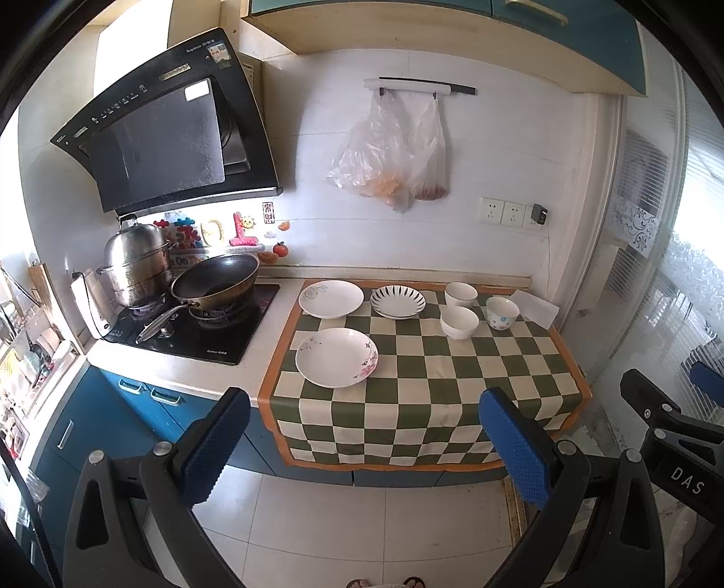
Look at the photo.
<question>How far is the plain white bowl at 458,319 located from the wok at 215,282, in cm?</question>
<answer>Roughly 82.2 cm.</answer>
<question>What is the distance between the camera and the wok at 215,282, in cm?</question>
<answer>Roughly 87.3 cm.</answer>
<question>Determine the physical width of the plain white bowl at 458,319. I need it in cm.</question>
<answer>Roughly 11.6 cm.</answer>
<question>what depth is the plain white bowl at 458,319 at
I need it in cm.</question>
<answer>Roughly 81.0 cm.</answer>
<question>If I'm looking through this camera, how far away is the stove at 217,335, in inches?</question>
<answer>Roughly 29.9 in.</answer>
